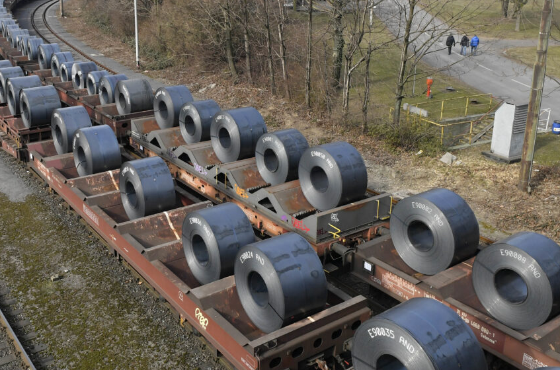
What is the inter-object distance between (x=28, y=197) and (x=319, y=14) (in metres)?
36.0

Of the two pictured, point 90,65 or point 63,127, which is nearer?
point 63,127

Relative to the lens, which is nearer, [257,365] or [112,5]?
[257,365]

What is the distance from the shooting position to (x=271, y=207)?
42.2 ft

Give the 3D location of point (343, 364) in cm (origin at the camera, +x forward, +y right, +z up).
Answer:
(884, 98, -277)

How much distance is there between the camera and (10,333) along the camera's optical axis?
9919mm

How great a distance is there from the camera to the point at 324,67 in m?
24.7

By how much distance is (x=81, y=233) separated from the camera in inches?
546

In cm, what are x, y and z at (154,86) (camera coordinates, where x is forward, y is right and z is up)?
(3045, -678, 535)

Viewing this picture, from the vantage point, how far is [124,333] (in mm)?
10109

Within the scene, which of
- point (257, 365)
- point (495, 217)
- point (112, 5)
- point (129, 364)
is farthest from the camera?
point (112, 5)

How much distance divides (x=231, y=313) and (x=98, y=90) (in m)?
15.3

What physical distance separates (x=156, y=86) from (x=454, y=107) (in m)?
15.5

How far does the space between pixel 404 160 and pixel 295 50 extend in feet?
37.1

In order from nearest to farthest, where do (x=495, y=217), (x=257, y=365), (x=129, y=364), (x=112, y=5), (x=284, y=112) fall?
(x=257, y=365) → (x=129, y=364) → (x=495, y=217) → (x=284, y=112) → (x=112, y=5)

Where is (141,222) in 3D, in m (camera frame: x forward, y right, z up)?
(11.96, -2.91, -0.79)

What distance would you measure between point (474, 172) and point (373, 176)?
309 centimetres

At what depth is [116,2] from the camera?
45655 millimetres

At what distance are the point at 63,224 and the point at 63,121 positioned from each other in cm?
342

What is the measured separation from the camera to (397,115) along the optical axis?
64.6 feet

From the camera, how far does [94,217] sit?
12.4 metres

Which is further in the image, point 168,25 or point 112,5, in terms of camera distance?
point 112,5

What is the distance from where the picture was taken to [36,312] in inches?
423
